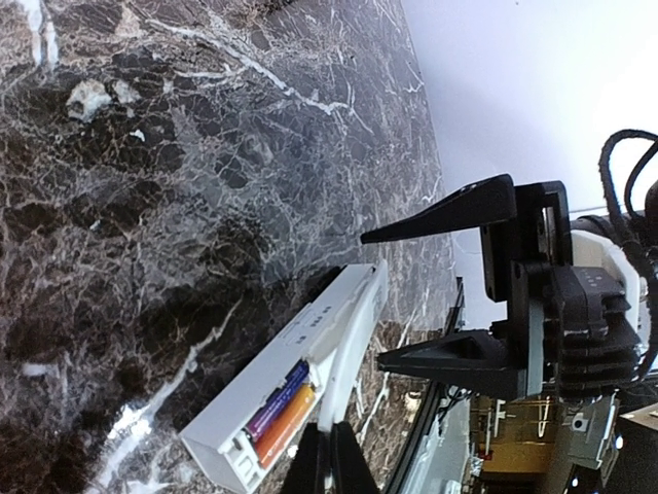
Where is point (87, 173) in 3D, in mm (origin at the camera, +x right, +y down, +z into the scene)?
(-71, -23, 89)

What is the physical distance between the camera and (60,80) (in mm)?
79

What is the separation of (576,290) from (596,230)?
102 millimetres

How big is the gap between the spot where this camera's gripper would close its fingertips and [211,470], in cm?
5.5

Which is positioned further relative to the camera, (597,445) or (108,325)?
(597,445)

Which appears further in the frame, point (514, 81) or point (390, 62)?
point (514, 81)

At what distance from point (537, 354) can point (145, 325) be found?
0.169 metres

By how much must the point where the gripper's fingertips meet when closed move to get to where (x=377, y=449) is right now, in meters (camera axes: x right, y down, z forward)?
(0.047, 0.118, 0.174)

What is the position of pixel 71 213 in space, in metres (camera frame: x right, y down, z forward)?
(-0.072, -0.010, 0.085)

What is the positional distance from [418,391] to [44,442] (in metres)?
0.387

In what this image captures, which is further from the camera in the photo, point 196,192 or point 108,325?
point 196,192

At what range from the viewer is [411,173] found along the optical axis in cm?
41.7

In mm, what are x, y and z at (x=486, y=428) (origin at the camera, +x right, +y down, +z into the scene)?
(1767, 1910, 3128)

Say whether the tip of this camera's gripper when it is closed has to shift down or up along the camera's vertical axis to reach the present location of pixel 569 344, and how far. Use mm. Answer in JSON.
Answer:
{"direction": "up", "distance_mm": 29}

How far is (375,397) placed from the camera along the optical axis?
0.267m

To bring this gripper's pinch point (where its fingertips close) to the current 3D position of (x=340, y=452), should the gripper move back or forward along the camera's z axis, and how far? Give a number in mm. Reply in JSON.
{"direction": "back", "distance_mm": 19}

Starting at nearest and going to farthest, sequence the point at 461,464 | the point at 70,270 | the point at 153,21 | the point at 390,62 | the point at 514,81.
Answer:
1. the point at 70,270
2. the point at 153,21
3. the point at 390,62
4. the point at 514,81
5. the point at 461,464

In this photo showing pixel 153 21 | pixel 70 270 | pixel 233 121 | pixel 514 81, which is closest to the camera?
pixel 70 270

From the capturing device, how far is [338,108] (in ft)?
0.809

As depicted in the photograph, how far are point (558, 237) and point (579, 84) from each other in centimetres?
61.8

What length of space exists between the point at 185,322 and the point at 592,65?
2.553 feet

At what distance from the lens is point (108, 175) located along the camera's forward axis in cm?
9.6

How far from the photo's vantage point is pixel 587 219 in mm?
157

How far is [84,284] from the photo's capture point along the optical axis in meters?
0.087

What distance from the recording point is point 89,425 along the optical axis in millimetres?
81

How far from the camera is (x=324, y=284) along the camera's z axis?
0.208 meters

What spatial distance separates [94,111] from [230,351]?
0.342 feet
